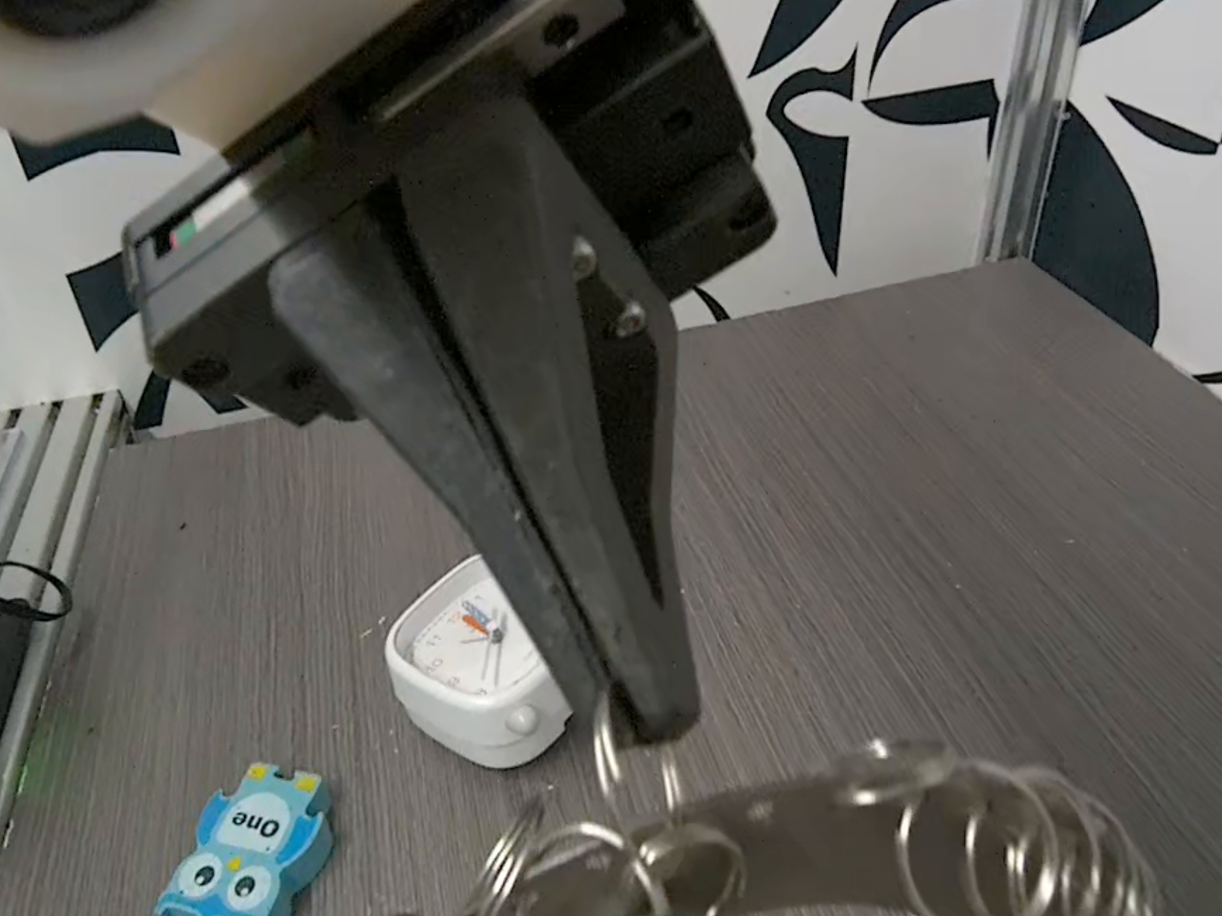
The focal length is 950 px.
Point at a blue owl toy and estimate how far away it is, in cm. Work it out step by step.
Pixel: (224, 904)
Opposite edges: (199, 832), (305, 885)
Size in the image = sqrt((305 - 199)**2 + (885 - 832)**2) = 119 px
Physical size ~ 5.0 cm
Distance = focal length * physical size / size in the image = 950 * 5.0 / 119 = 39.9 cm
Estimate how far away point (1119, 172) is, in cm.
68.5
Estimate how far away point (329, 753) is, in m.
0.445
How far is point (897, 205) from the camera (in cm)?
78.1
